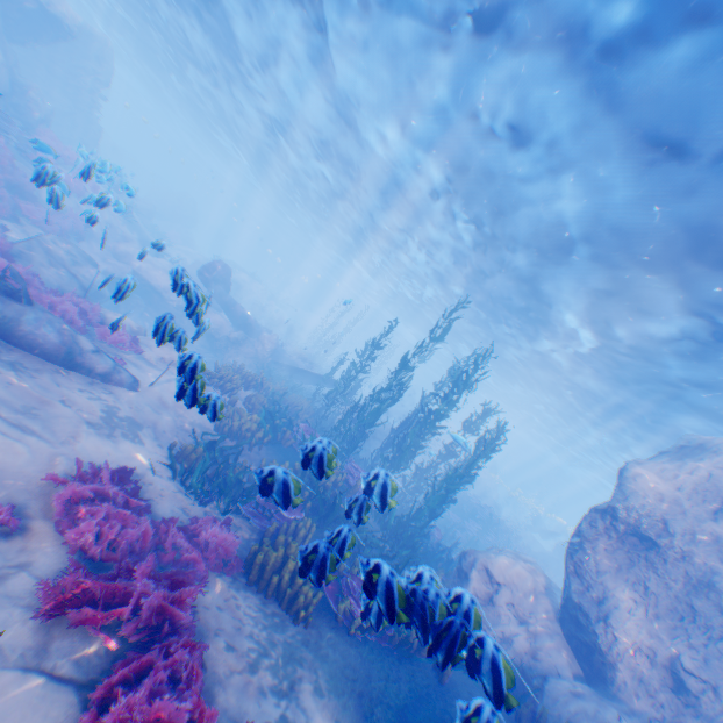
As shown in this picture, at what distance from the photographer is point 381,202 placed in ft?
76.0

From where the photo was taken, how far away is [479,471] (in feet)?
132

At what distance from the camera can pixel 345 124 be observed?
18.2m

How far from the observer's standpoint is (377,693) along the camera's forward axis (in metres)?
5.72

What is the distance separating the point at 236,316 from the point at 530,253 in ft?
55.1

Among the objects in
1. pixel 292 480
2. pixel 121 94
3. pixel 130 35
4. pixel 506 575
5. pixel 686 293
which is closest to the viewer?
pixel 292 480

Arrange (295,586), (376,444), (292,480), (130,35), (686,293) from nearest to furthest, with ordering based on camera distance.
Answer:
(292,480) → (295,586) → (686,293) → (376,444) → (130,35)

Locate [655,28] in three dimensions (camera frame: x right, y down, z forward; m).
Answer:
(5.39, -6.12, 6.86)

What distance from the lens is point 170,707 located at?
3549 millimetres

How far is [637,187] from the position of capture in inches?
386

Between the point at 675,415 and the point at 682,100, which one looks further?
the point at 675,415

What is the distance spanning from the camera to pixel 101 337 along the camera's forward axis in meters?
11.0

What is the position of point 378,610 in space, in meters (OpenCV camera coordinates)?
(0.22, 3.33, 4.96)

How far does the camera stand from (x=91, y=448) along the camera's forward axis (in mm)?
7086

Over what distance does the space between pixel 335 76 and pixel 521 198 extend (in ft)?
30.4

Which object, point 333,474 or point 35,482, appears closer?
point 35,482

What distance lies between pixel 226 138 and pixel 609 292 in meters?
40.3

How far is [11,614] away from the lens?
401 centimetres

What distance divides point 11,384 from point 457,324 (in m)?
32.0

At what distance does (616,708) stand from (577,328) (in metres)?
15.1

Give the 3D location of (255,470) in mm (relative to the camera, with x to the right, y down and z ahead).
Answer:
(-1531, 1562, 5338)

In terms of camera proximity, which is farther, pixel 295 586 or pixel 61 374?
pixel 61 374

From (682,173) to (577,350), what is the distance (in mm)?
13416
